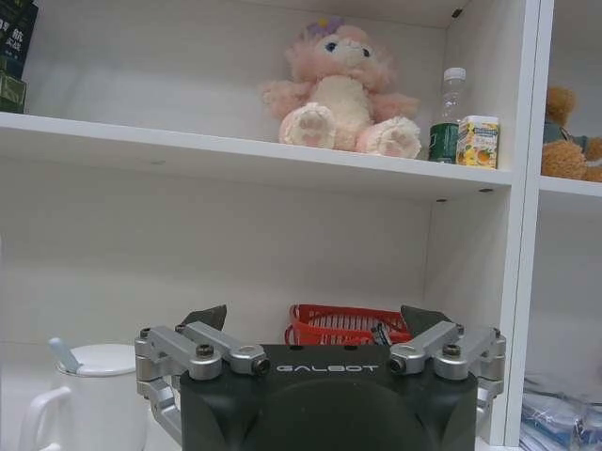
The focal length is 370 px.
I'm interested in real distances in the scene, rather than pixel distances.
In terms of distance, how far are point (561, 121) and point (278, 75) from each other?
49.7cm

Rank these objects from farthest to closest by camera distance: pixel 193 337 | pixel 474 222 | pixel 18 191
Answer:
pixel 18 191
pixel 474 222
pixel 193 337

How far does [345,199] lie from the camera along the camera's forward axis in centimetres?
68.7

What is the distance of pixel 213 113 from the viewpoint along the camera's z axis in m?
0.68

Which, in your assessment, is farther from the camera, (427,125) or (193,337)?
(427,125)

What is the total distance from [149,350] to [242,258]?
20.54 inches

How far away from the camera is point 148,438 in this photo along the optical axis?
39.7cm

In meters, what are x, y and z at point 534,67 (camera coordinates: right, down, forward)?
(0.307, -0.210, 0.473)

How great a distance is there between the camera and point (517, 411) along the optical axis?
18.00 inches

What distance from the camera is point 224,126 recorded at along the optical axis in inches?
26.66

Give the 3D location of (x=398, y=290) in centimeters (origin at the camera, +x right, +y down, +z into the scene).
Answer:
(18.9, 11.7, 69.2)

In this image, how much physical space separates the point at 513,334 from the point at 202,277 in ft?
1.61

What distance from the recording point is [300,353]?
0.13 metres

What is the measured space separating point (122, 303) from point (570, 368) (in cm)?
86.3

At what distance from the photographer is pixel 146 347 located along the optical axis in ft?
0.50

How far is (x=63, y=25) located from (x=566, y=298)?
1.08 meters

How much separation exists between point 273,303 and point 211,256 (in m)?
0.14

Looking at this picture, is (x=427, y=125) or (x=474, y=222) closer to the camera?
(x=474, y=222)

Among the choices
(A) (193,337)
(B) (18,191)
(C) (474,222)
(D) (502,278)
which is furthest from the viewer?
(B) (18,191)

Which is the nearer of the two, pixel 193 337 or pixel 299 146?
pixel 193 337

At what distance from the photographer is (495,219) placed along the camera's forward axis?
0.49 meters

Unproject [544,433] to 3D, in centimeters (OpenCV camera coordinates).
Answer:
(30.7, 25.6, 45.7)

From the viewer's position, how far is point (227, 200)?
67.3cm
